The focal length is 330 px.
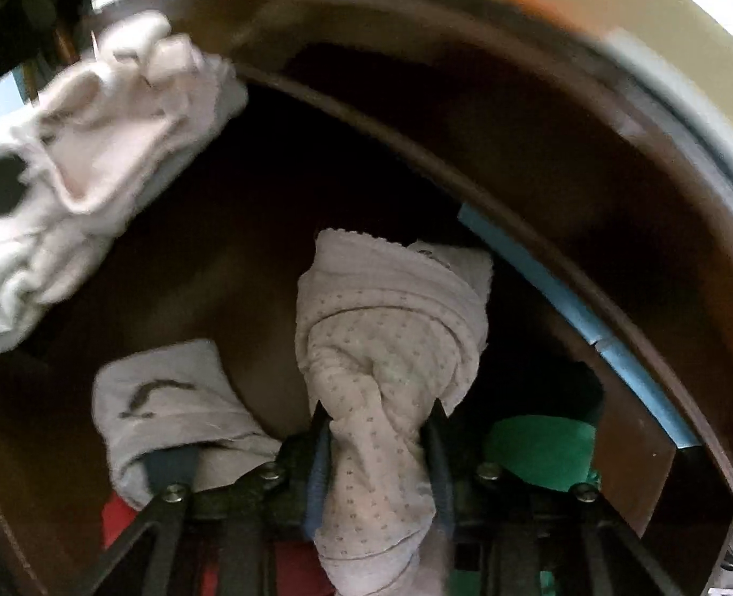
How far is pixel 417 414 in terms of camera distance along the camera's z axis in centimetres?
9.2

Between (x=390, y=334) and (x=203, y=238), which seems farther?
(x=203, y=238)

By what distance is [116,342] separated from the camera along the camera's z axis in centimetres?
14.8

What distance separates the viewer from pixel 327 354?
0.341 feet

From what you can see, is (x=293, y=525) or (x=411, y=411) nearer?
(x=293, y=525)

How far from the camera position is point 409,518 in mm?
76

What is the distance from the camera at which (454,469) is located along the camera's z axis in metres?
0.068

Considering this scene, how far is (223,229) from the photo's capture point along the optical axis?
0.589 ft

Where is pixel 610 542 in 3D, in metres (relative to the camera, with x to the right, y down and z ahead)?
(0.052, 0.050, 0.039)

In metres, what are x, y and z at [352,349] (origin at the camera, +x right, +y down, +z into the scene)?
(-0.004, 0.016, 0.101)

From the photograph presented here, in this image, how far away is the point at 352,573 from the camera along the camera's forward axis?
0.228 feet

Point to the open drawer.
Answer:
(634, 362)

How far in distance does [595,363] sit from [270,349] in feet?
0.607

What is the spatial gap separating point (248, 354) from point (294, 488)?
95 mm

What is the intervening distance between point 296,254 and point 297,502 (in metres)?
0.134

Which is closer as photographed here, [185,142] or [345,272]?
[185,142]

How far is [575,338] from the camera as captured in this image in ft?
0.535

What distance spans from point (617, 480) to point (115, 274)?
336 millimetres
